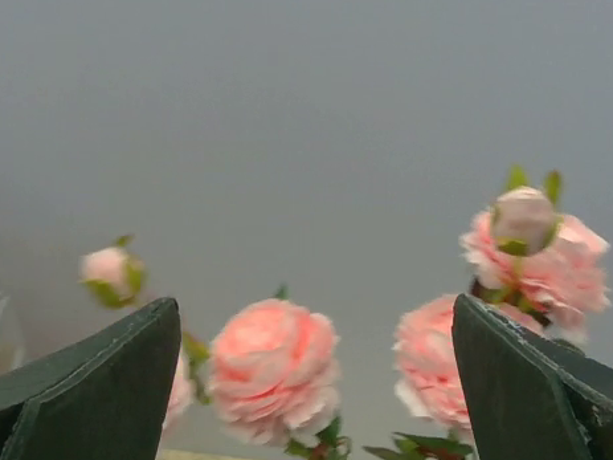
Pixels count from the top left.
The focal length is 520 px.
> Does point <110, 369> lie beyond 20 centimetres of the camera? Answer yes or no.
No.
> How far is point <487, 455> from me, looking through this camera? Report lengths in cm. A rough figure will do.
11
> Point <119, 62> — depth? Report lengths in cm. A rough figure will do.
54
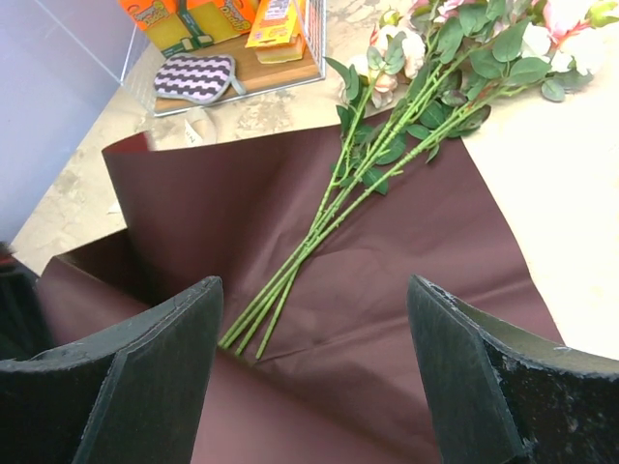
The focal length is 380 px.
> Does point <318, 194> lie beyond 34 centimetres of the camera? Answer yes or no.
Yes.
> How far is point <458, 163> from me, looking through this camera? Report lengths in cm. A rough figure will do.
44
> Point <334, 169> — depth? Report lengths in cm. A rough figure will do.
49
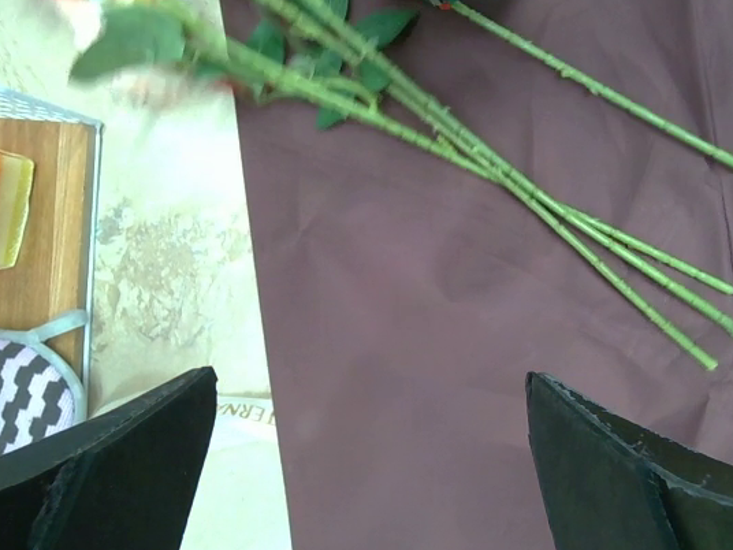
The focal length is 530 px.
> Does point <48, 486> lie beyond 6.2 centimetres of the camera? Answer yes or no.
Yes.
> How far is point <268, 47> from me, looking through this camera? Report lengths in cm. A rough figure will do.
33
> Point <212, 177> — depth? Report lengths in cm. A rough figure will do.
35
